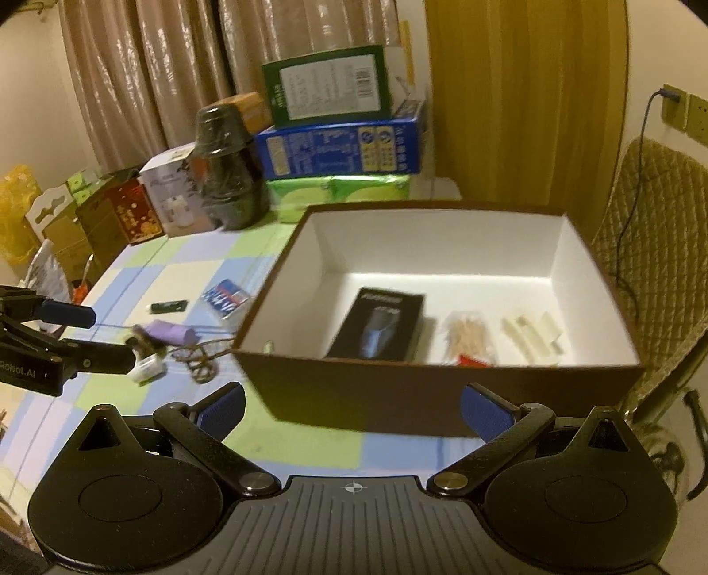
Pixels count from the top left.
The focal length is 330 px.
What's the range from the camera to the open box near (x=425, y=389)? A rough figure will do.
~23 centimetres

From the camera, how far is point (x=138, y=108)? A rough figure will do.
~117 centimetres

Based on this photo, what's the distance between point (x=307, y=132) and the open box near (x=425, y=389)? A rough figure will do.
~43 centimetres

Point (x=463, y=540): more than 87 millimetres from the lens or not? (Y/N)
N

